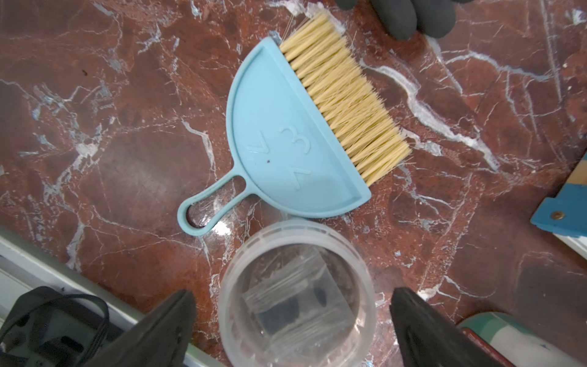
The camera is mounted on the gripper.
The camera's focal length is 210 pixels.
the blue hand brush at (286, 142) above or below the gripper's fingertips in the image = above
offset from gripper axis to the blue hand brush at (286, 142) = left by 4 millimeters, then up by 48 millimeters
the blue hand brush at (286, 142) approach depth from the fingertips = 74 millimeters
